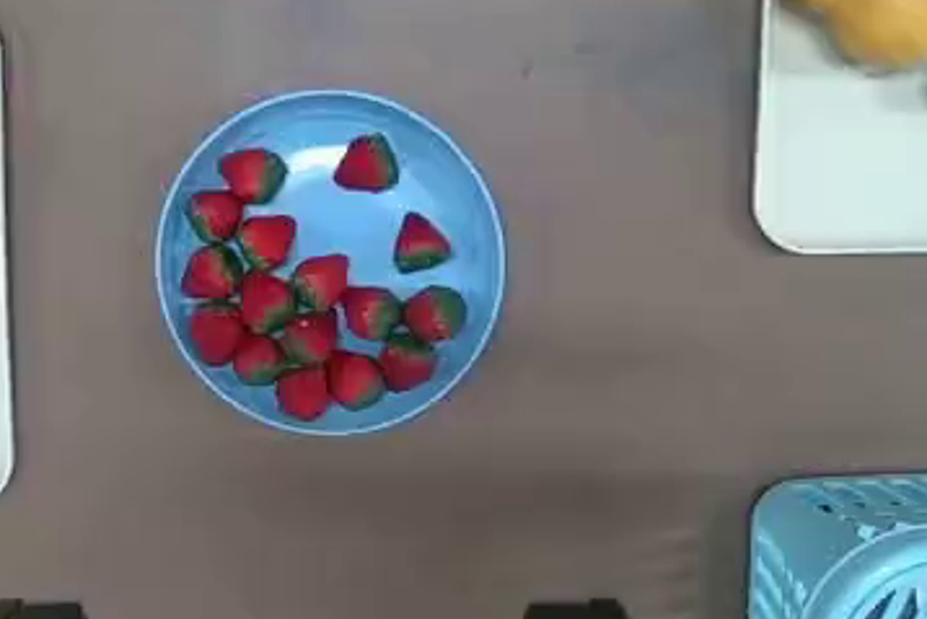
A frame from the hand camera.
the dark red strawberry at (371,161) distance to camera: 570 millimetres
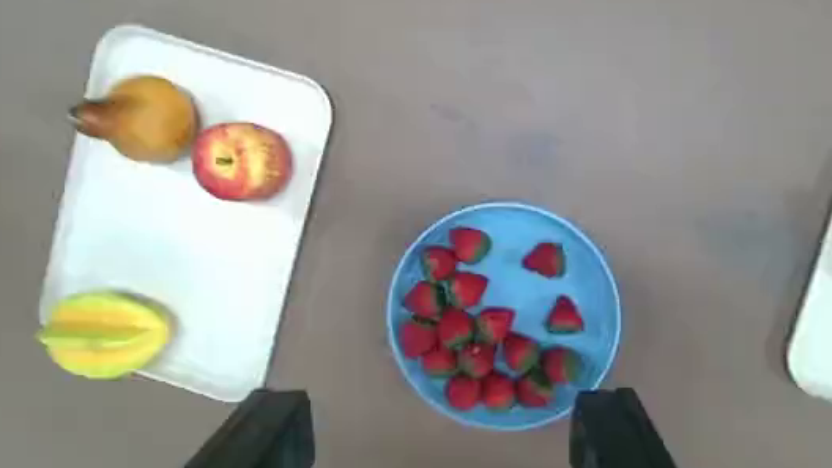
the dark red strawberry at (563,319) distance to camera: 508 millimetres
